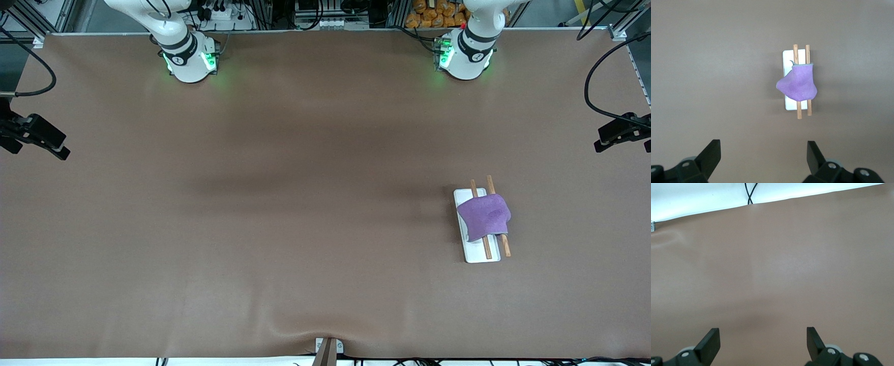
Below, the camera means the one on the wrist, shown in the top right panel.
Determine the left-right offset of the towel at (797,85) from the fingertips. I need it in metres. right by 0.085
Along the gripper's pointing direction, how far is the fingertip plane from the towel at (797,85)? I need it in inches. 12.1
